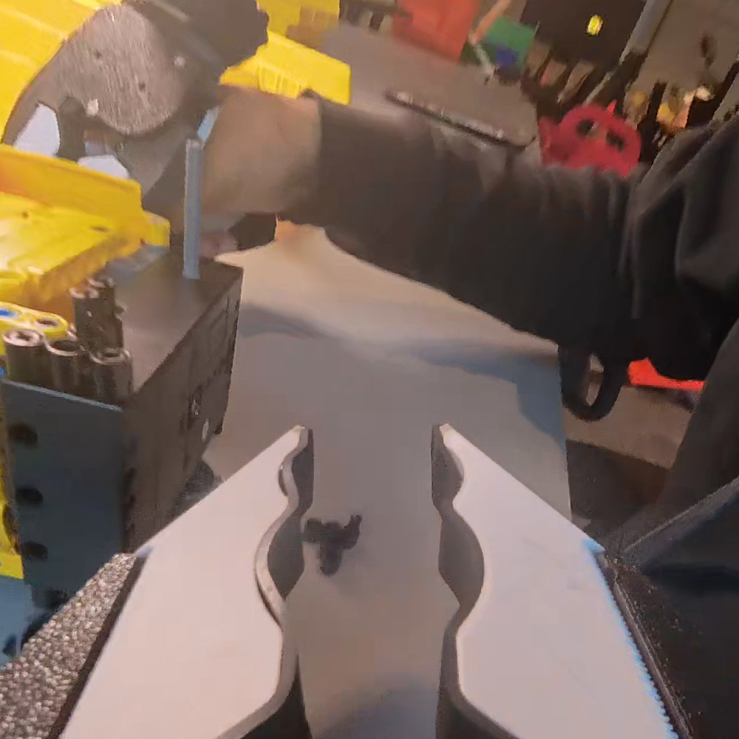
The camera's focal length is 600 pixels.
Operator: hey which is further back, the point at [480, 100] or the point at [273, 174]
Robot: the point at [480, 100]
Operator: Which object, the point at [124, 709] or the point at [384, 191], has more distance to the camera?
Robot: the point at [384, 191]
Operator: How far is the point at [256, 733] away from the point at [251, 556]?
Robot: 3.2 cm
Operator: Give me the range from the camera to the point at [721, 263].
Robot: 33.7 cm
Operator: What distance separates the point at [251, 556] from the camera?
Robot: 9.0 cm
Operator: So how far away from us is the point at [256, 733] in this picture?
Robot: 6.0 cm
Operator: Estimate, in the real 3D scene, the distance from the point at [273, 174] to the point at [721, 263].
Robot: 24.2 cm
